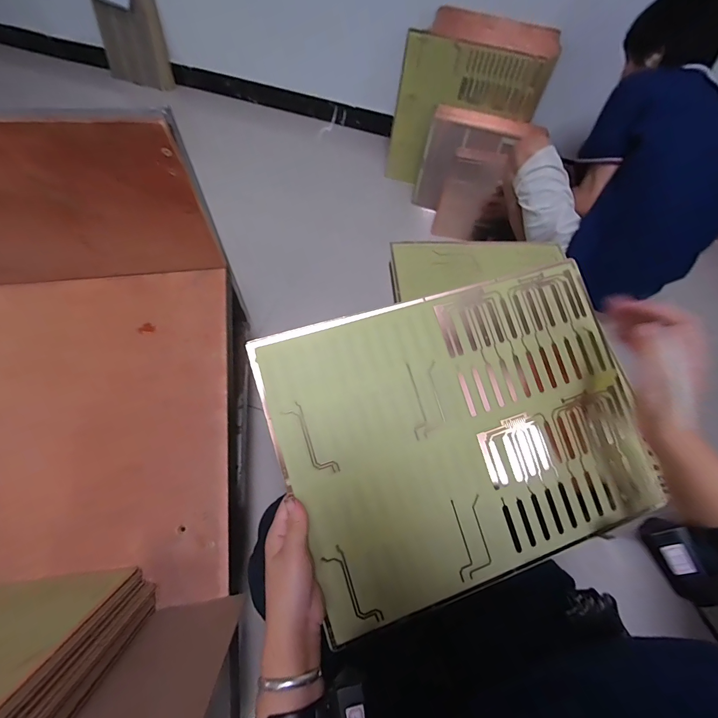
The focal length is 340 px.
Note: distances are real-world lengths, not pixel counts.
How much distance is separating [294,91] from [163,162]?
1606mm

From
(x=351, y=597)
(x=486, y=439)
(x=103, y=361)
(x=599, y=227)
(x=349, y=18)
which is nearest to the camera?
(x=351, y=597)

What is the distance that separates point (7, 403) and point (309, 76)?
1.820 m

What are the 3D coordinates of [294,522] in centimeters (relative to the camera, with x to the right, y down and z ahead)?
(-6.4, 16.4, 34.2)

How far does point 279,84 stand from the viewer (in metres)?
1.687

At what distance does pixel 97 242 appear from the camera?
58.8cm

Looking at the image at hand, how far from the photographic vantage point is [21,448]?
549mm

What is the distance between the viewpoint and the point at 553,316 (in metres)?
0.438

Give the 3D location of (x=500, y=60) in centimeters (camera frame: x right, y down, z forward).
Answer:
(45.0, -95.0, 109.2)

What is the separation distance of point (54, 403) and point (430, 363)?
62.3cm

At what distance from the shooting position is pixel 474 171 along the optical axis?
114.8 centimetres

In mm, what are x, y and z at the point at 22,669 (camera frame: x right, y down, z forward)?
(-337, 312, 343)

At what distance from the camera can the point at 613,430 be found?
427mm

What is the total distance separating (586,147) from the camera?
0.909 m

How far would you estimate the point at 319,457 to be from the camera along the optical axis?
36.9 centimetres

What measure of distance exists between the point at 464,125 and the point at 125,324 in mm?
1216

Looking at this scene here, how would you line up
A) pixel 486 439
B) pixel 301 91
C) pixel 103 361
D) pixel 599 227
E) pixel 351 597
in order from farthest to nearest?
pixel 301 91 > pixel 599 227 > pixel 103 361 > pixel 486 439 > pixel 351 597

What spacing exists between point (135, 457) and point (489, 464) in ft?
1.828

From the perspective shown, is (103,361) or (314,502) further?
(103,361)

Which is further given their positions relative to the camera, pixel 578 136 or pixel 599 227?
pixel 578 136

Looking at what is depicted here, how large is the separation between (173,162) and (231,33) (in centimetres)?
166.7

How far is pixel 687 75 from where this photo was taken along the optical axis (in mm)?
767
